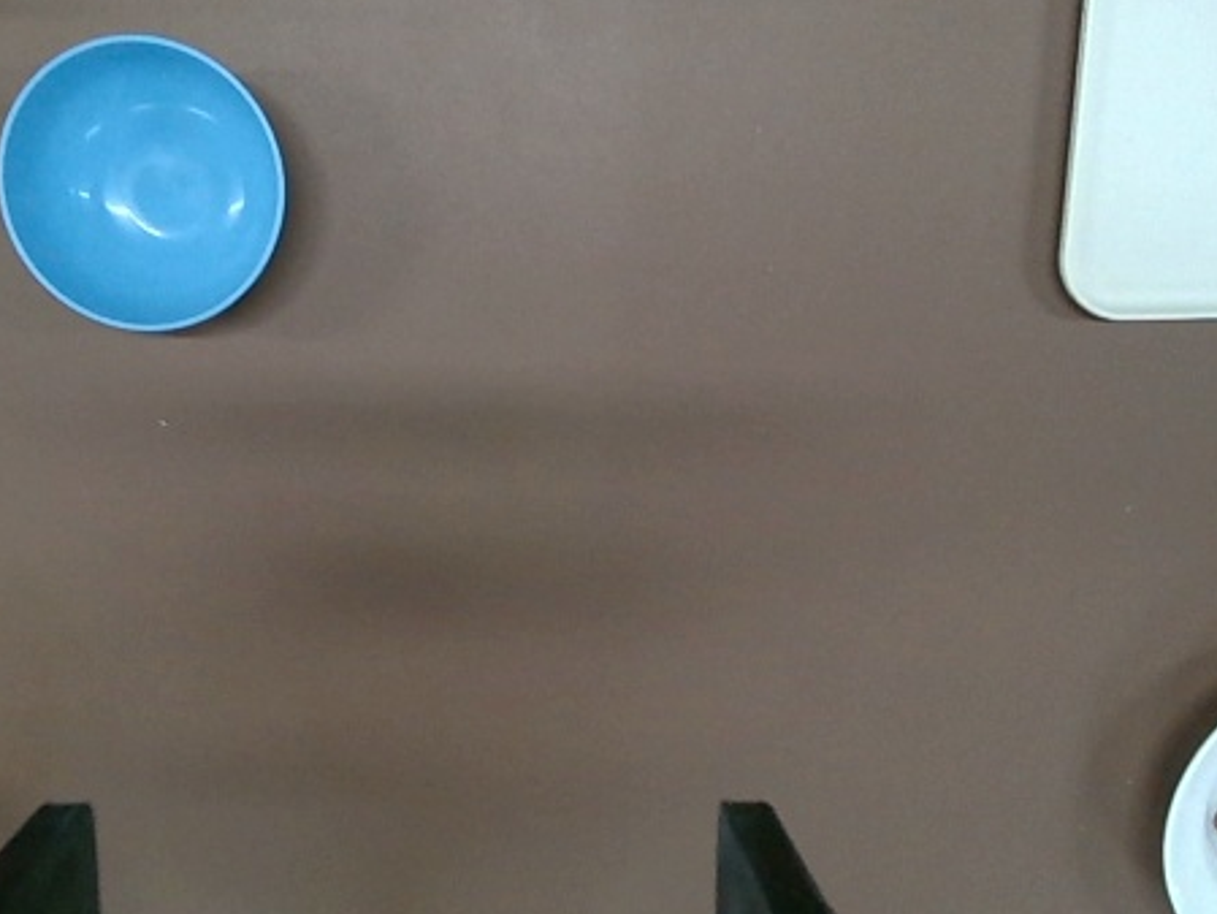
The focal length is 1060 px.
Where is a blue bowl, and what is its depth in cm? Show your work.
Location: (139, 158)
Edge pixels: (140, 36), (140, 329)
Span in pixels = 329 - 36 = 293 px
Real span ≈ 13.7 cm
Distance from the camera = focal length * real span / span in pixels = 1060 * 13.7 / 293 = 49.6 cm
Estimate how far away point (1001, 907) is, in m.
0.616
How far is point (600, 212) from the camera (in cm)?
54.0
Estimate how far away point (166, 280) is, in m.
0.533
